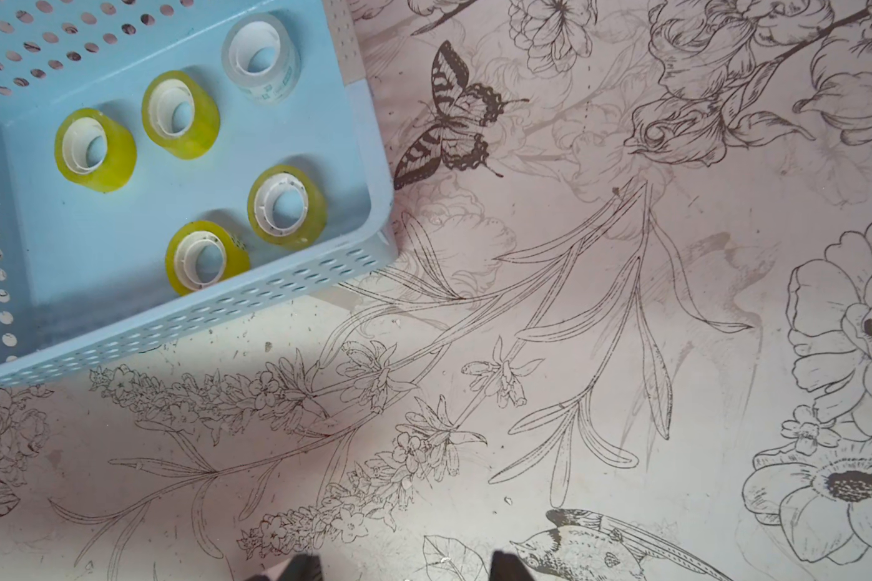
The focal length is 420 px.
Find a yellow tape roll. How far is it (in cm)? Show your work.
Location: (97, 170)
Edges: (83, 185), (107, 117)
Size in the image = √((107 - 83)² + (185 - 117)²) = 72 px
Actual size ≈ 4.6 cm
Distance = focal length × actual size / size in the image = 420 × 4.6 / 72 = 26.8 cm
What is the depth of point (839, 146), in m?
0.22
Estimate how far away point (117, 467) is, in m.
0.29
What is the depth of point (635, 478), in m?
0.23
